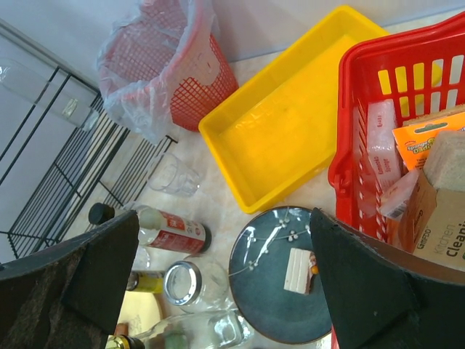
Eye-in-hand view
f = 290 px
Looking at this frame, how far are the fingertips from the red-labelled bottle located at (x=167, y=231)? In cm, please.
Roughly 34.6cm
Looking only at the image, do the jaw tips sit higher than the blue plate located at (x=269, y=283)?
Yes
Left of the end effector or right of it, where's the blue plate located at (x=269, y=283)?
Right
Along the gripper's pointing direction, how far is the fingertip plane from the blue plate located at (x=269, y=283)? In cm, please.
Roughly 9.1cm
